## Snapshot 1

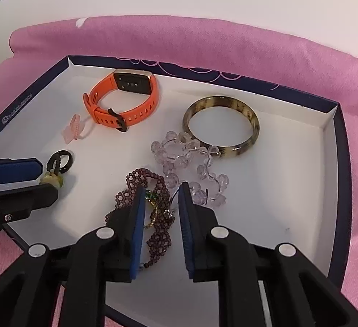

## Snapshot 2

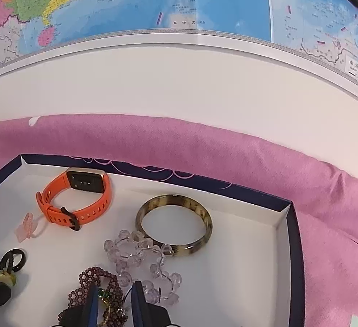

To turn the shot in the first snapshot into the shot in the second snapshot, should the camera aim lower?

no

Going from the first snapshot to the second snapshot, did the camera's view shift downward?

no

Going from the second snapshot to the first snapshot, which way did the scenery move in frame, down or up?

up

